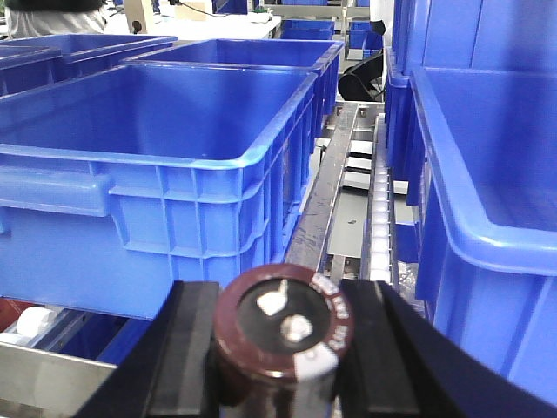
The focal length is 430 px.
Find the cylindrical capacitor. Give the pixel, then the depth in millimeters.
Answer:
[283,336], 83 millimeters

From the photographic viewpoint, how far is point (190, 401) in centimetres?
7.2

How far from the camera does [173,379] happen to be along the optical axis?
77 mm

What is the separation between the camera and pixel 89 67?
77.5 centimetres

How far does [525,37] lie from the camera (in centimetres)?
56.0

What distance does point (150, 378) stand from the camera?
74mm

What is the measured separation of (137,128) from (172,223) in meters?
0.449

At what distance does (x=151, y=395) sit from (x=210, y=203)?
23.9 cm

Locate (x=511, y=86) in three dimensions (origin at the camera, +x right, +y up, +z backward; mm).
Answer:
(307, 145, -579)

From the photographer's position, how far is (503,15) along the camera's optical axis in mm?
557

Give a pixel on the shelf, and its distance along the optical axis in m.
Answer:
(323, 204), 0.562 m

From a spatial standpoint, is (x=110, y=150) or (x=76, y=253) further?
(x=110, y=150)

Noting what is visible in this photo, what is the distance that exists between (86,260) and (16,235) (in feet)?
0.201

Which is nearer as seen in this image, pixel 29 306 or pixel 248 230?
pixel 248 230

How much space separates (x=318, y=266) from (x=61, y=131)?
36.1cm

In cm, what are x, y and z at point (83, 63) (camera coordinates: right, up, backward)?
(-34.0, 23.0, -75.8)

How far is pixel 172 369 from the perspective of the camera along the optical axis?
0.079 m

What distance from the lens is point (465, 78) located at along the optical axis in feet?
1.937

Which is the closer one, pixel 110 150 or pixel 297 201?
pixel 297 201
